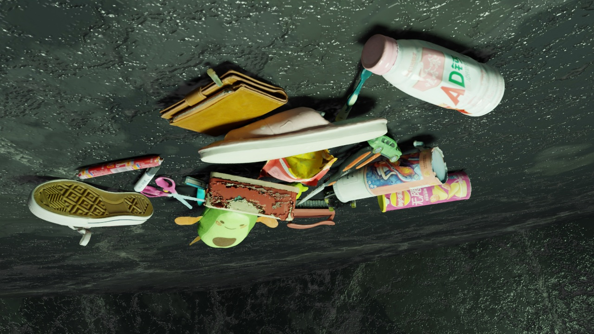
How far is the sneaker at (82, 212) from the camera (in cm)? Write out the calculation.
Opposite edges: (31, 193), (149, 218)
True size across the line of sight ≈ 22.6 cm
Size in pixels = sqrt((149 - 31)^2 + (218 - 193)^2) = 121 px
Focal length ≈ 430 px
Distance = focal length * true size / size in pixels = 430 * 22.6 / 121 = 80.3 cm
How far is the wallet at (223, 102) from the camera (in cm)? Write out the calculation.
Opposite edges: (160, 112), (287, 97)
True size across the line of sight ≈ 16.3 cm
Size in pixels = sqrt((287 - 160)^2 + (112 - 97)^2) = 128 px
Distance = focal length * true size / size in pixels = 430 * 16.3 / 128 = 54.8 cm
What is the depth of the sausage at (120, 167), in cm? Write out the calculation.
Opposite edges: (77, 173), (163, 158)
True size across the line of sight ≈ 14.5 cm
Size in pixels = sqrt((163 - 77)^2 + (173 - 158)^2) = 87 px
Distance = focal length * true size / size in pixels = 430 * 14.5 / 87 = 71.7 cm
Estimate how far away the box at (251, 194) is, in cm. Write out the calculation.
Opposite edges: (207, 188), (295, 203)
True size across the line of sight ≈ 16.9 cm
Size in pixels = sqrt((295 - 207)^2 + (203 - 188)^2) = 89 px
Distance = focal length * true size / size in pixels = 430 * 16.9 / 89 = 81.7 cm
